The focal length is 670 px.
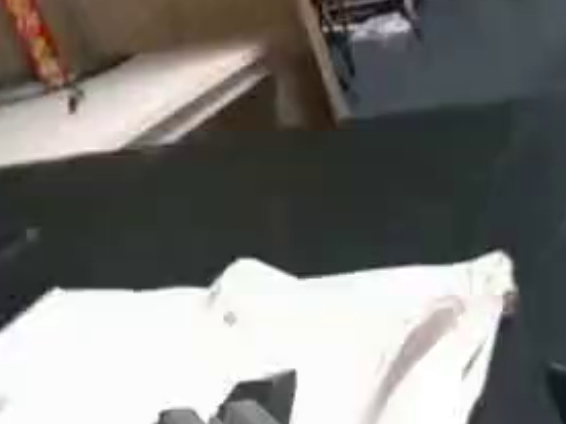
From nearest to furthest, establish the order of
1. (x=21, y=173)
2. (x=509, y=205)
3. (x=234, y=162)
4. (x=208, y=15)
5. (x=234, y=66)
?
(x=509, y=205) → (x=234, y=162) → (x=21, y=173) → (x=234, y=66) → (x=208, y=15)

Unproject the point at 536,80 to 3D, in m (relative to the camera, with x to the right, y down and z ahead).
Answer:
(1.241, -0.646, 3.138)

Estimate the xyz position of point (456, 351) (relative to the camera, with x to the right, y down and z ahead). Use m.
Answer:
(0.075, 0.060, 0.281)

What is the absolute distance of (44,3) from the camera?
1712 mm

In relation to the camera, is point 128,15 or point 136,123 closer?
point 136,123

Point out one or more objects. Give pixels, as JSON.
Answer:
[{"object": "T-shirt", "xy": [245, 373]}]

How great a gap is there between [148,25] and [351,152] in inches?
46.05

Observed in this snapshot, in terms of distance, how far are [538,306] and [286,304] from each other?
0.126 m

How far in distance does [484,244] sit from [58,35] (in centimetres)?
157.7

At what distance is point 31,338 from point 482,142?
341 millimetres

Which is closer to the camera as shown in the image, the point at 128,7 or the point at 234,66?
the point at 234,66

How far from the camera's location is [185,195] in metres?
0.618

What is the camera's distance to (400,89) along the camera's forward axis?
11.943 feet

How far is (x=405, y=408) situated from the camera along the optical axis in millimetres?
263

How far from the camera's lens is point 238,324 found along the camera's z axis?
35.3 cm

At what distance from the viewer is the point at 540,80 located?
311.9 centimetres

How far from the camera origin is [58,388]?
359 mm

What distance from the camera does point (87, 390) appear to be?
0.350m
